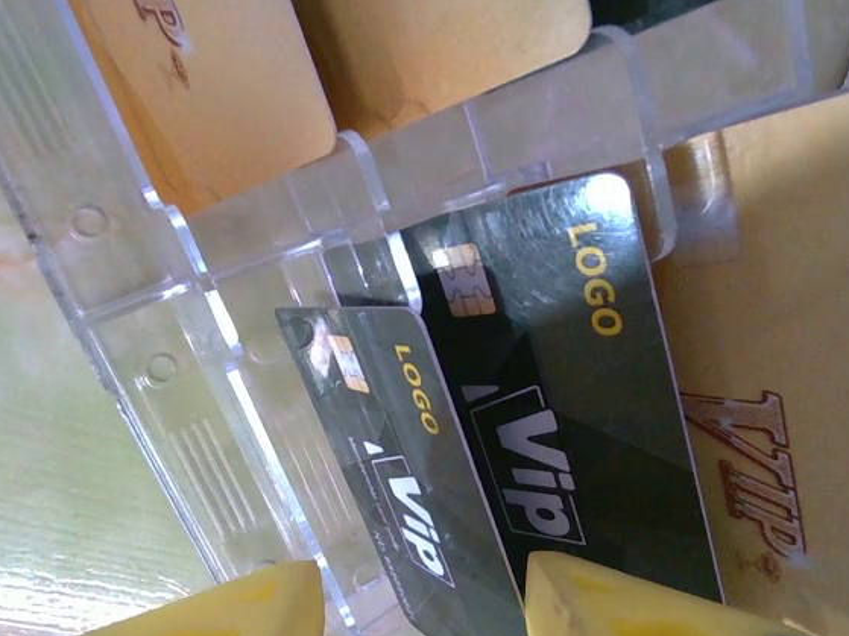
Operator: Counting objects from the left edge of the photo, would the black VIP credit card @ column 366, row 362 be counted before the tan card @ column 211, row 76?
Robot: no
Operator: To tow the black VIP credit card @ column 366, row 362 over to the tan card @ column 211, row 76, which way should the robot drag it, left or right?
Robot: left
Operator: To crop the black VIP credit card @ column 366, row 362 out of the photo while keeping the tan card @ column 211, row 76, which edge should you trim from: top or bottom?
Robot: bottom
